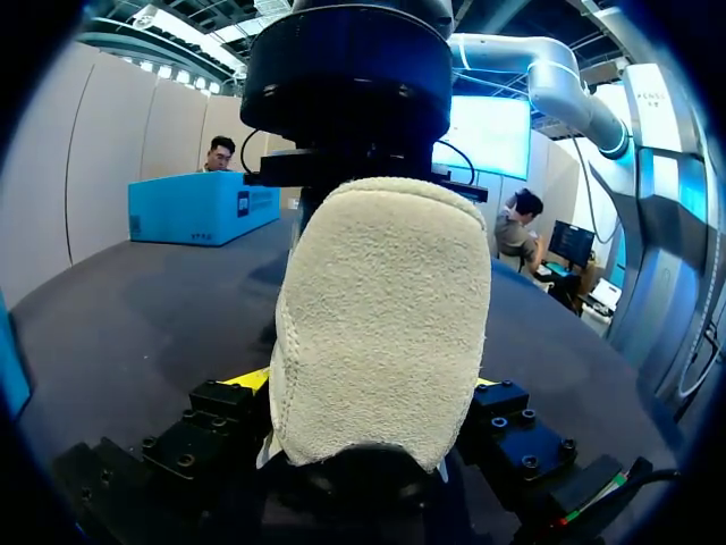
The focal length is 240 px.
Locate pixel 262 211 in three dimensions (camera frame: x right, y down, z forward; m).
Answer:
(-0.259, -0.175, 0.580)

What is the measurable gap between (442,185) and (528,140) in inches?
72.82

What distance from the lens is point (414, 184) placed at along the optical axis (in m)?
0.062

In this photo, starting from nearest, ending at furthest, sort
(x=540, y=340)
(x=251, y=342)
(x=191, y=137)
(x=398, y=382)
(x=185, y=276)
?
(x=398, y=382), (x=251, y=342), (x=540, y=340), (x=185, y=276), (x=191, y=137)

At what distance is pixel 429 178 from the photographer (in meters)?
0.115

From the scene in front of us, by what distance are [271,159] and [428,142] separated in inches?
3.05

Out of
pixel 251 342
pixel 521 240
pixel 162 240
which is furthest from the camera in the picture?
pixel 521 240

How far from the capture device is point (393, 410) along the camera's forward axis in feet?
0.182

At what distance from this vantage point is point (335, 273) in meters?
0.061

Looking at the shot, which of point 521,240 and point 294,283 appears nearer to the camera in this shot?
point 294,283

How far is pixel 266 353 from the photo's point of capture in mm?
165

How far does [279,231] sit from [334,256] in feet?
1.785

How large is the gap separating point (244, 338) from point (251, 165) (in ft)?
8.773

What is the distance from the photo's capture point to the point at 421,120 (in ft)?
0.256

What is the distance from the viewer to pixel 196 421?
2.02 inches

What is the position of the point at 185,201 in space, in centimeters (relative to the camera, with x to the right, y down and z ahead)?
(-33.5, -14.7, 35.2)

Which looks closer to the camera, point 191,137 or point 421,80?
point 421,80

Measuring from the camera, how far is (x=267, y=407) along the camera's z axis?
0.247 feet

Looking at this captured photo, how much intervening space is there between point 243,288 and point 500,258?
211.4 cm

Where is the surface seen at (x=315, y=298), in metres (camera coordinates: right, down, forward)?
(-0.012, 0.005, 0.062)

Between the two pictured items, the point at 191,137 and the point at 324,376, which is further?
the point at 191,137

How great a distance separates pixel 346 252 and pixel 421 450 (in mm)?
58

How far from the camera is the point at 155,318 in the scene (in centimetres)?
16.8
